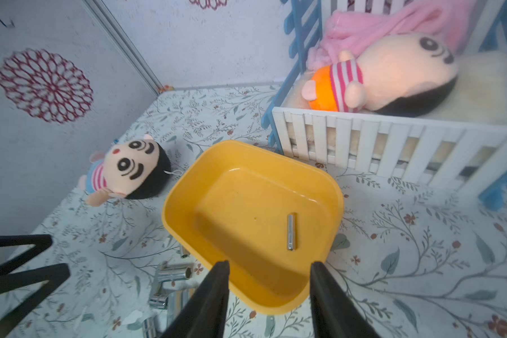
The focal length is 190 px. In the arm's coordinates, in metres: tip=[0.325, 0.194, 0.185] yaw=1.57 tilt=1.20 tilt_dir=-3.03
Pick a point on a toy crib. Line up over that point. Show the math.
Toy crib: pixel (468, 144)
Where the gripper would land: (302, 305)
Gap right in the image ≈ 0.191 m
Gap up in the image ≈ 0.122 m
Image right, in the arm's axes = (cos(yaw), sin(yaw)) = (cos(1.57), sin(1.57)) = (0.001, 1.000)
Image up, in the arm's axes = (-sin(yaw), cos(yaw)) = (-1.000, 0.001)
Move = gap right × image right + gap up × image up = 0.191 × (0.001, 1.000) + 0.122 × (-1.000, 0.001) = (-0.122, 0.191) m
Goal = tip + move = (0.325, 0.194) + (-0.122, 0.191) = (0.203, 0.385) m
Length of the move = √((-0.122)² + 0.191²) = 0.227 m
Lined up already (within 0.02 m)? 0.227 ≥ 0.02, so no
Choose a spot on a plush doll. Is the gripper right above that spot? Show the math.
Plush doll: pixel (398, 80)
Where the gripper would land: (302, 305)
Gap right in the image ≈ 0.146 m
Gap up in the image ≈ 0.193 m
Image right, in the arm's axes = (cos(yaw), sin(yaw)) = (cos(1.57), sin(1.57)) = (0.001, 1.000)
Image up, in the arm's axes = (-sin(yaw), cos(yaw)) = (-1.000, 0.001)
Move = gap right × image right + gap up × image up = 0.146 × (0.001, 1.000) + 0.193 × (-1.000, 0.001) = (-0.193, 0.146) m
Goal = tip + move = (0.325, 0.194) + (-0.193, 0.146) = (0.132, 0.340) m
Length of the move = √((-0.193)² + 0.146²) = 0.242 m
Lined up (within 0.02 m)? 0.242 ≥ 0.02, so no
